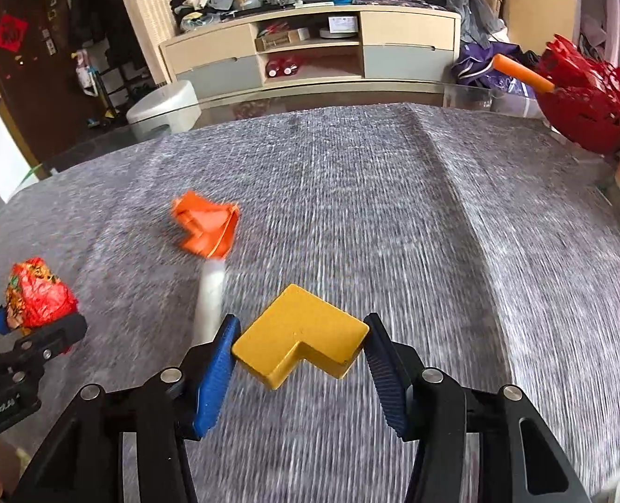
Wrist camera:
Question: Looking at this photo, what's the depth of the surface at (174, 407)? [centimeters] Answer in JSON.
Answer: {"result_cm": 6.3}

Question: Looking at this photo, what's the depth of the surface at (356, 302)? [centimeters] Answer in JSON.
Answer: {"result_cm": 15.7}

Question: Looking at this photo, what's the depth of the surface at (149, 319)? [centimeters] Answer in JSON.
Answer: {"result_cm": 16.2}

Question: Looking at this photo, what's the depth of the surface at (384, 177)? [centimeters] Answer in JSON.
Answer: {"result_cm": 22.1}

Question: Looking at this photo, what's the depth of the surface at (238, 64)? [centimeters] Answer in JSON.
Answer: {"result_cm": 116.7}

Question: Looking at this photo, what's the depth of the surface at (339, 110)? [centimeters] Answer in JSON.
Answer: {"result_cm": 30.5}

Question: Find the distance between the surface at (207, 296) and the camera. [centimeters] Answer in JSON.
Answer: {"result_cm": 15.6}

